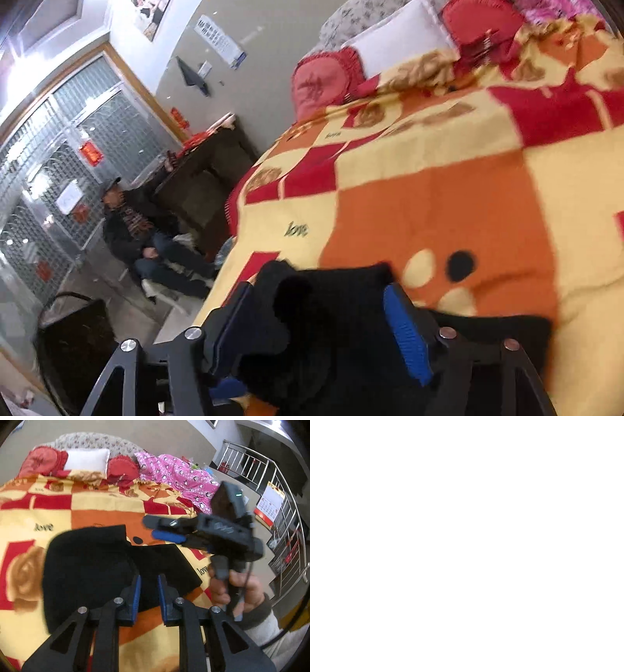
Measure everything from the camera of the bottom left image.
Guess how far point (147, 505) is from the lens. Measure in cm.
41.8 centimeters from the camera.
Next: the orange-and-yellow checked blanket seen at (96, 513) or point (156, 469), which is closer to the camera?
The orange-and-yellow checked blanket seen at (96, 513) is nearer.
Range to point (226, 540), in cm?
Approximately 10.6 centimeters.
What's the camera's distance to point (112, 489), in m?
About 0.728 meters.
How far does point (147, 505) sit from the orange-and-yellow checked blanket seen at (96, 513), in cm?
19.5 centimeters or so.
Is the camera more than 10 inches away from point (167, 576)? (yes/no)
No
